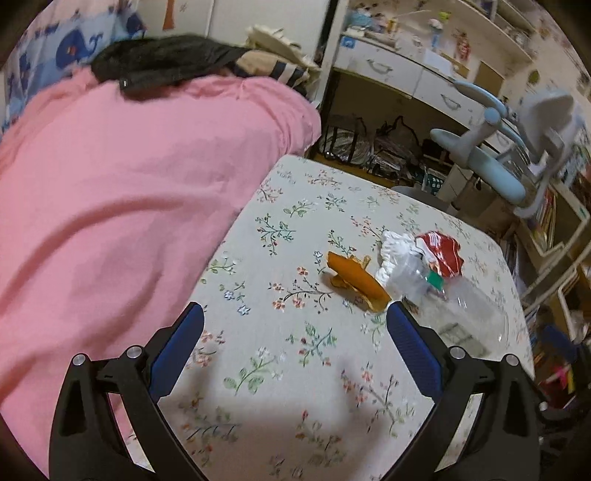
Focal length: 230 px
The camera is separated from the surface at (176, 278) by 17.6 centimeters.
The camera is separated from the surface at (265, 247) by 23.0 centimeters.
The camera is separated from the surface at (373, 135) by 138.7 centimeters.
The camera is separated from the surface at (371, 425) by 12.9 centimeters.
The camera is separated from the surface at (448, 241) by 27.3 centimeters.
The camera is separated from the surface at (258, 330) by 17.1 centimeters.
